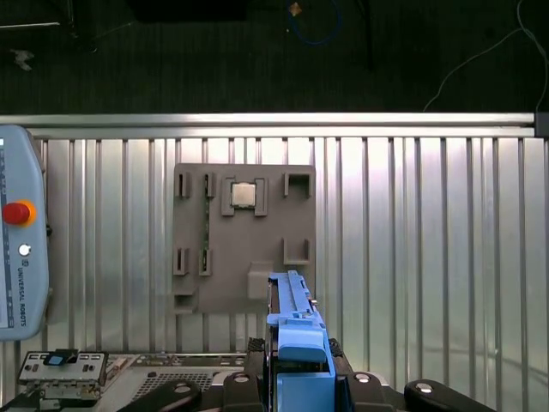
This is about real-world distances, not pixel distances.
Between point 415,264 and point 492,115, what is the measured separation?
255 millimetres

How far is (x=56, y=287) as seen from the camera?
497mm

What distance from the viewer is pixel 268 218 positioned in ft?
1.613

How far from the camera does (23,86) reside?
1.306 meters

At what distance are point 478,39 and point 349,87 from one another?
1.846ft

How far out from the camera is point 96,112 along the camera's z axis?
131.0 centimetres

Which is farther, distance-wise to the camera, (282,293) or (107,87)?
(107,87)

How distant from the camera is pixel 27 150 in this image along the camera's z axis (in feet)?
1.497

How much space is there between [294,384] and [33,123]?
22.09 inches

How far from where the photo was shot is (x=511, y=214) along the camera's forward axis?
50.8 cm

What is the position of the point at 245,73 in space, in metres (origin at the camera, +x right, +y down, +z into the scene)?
(-0.113, -0.533, 1.321)

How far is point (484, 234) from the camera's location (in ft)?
1.663

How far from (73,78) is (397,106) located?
4.182 ft

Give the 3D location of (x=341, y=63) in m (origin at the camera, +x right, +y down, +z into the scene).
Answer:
(0.264, -0.574, 1.328)

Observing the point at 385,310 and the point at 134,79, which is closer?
the point at 385,310

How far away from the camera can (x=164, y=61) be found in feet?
4.319

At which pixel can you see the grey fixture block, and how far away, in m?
(245, 235), 0.490 m

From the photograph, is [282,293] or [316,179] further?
[316,179]
